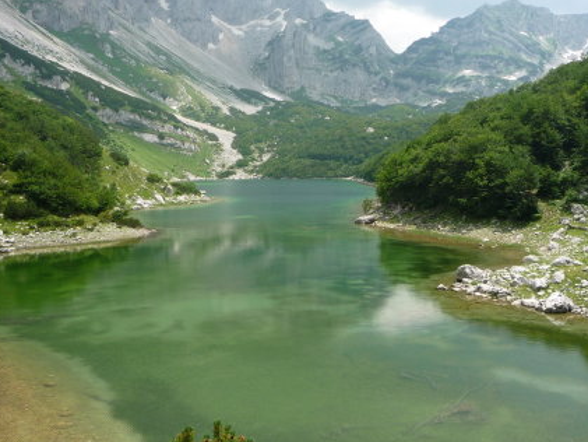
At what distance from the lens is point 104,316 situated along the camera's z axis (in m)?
31.2

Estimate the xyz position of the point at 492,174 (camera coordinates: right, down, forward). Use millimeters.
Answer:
(27438, -6465, 63369)

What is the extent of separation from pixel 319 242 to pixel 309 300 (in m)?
27.2

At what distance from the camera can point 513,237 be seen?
182 feet

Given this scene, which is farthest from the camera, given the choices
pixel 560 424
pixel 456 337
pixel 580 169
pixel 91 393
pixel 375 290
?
pixel 580 169

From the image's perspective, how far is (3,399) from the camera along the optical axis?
18920 millimetres

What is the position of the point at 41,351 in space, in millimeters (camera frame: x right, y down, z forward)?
(-12415, 6371, 24605)

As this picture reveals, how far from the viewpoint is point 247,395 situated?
19554 mm

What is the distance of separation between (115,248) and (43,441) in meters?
46.8

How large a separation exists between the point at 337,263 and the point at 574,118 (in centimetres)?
5069

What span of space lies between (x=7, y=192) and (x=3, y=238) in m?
10.3

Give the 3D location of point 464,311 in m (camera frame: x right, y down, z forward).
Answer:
(10.91, 5.70, 30.06)

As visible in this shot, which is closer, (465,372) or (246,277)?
(465,372)

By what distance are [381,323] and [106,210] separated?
56823 mm

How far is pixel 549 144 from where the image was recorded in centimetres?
6971

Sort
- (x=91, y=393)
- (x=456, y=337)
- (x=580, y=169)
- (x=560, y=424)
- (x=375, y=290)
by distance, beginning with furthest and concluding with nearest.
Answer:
(x=580, y=169) → (x=375, y=290) → (x=456, y=337) → (x=91, y=393) → (x=560, y=424)

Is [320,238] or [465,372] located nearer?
[465,372]

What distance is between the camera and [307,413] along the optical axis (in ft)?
58.8

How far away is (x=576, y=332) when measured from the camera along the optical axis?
83.3 ft

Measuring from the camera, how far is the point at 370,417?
17514 mm

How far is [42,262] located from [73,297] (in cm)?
1711

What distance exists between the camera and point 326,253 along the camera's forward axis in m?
53.8

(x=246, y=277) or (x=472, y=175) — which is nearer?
(x=246, y=277)
